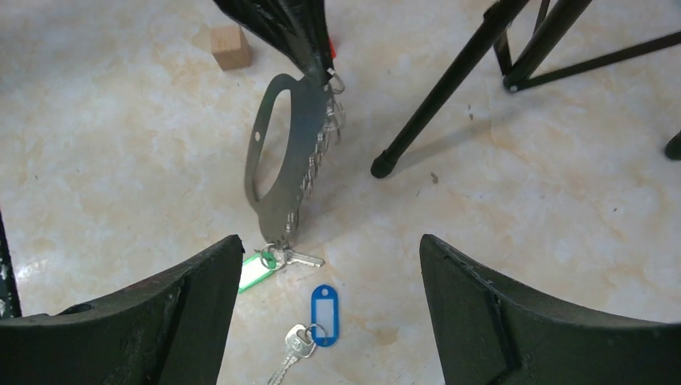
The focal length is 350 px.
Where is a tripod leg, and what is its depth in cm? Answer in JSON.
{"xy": [502, 20], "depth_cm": 18.7}
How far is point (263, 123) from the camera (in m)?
0.339
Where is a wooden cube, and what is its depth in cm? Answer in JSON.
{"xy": [230, 48], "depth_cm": 33.3}
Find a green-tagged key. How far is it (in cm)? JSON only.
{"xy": [254, 270], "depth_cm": 30.2}
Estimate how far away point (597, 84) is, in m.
0.341
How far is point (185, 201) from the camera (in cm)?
32.3
